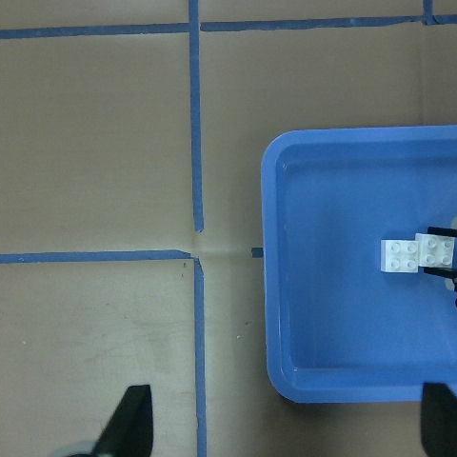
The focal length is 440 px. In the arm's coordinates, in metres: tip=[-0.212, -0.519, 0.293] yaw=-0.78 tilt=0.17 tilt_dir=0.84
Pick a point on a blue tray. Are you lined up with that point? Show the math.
Blue tray: pixel (327, 315)
Where the gripper would land: (272, 305)
Offset right in the picture ≈ 0.057 m
Offset up in the picture ≈ -0.014 m
Picture right, in the arm's axes = (cos(yaw), sin(yaw)) = (cos(-0.78), sin(-0.78)) = (0.711, -0.703)
Picture up, in the arm's axes = (-sin(yaw), cos(yaw)) = (0.703, 0.711)
Move = offset right × picture right + offset up × picture up = 0.057 × (0.711, -0.703) + (-0.014) × (0.703, 0.711) = (0.031, -0.050) m
New position = tip + move = (-0.212, -0.519) + (0.031, -0.050) = (-0.181, -0.569) m
Distance to move = √(0.031² + (-0.050)²) = 0.059 m
Lined up (within 0.02 m)? 0.059 ≥ 0.02, so no
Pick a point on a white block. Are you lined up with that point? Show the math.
White block: pixel (436, 249)
Where the gripper would land: (272, 305)
Offset right in the picture ≈ 0.163 m
Offset up in the picture ≈ 0.051 m
Picture right, in the arm's axes = (cos(yaw), sin(yaw)) = (cos(-0.78), sin(-0.78)) = (0.711, -0.703)
Picture up, in the arm's axes = (-sin(yaw), cos(yaw)) = (0.703, 0.711)
Move = offset right × picture right + offset up × picture up = 0.163 × (0.711, -0.703) + 0.051 × (0.703, 0.711) = (0.152, -0.078) m
New position = tip + move = (-0.212, -0.519) + (0.152, -0.078) = (-0.060, -0.597) m
Distance to move = √(0.152² + (-0.078)²) = 0.171 m
Lined up (within 0.02 m)? 0.171 ≥ 0.02, so no
